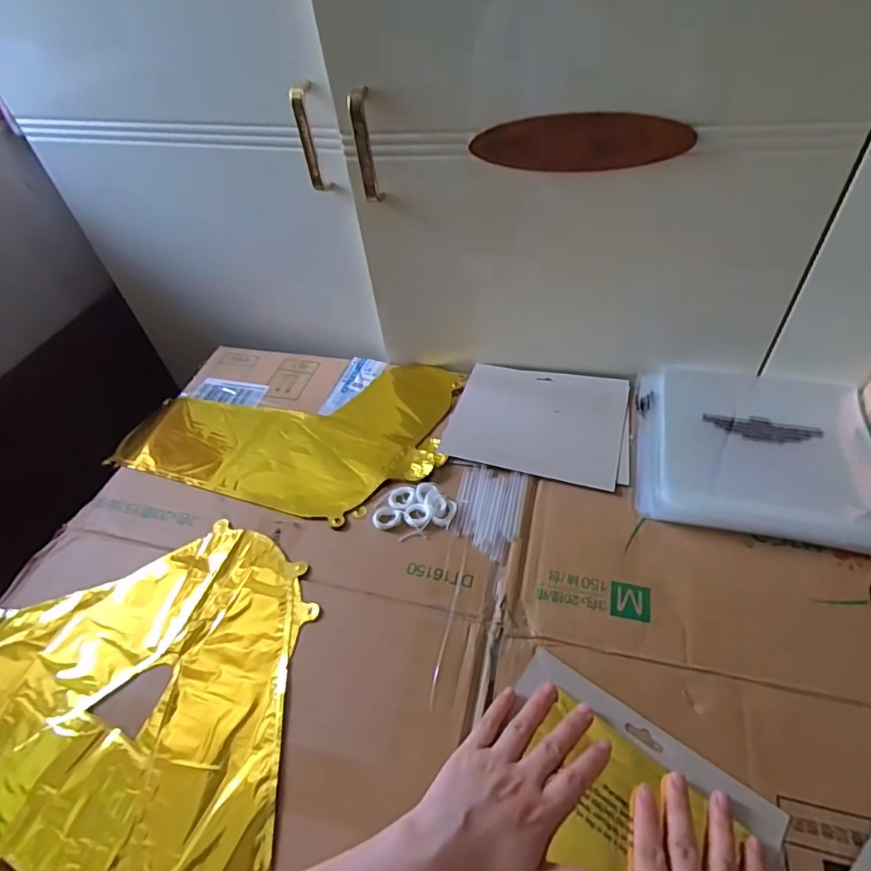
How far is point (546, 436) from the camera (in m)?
0.62
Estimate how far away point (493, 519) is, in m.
0.54
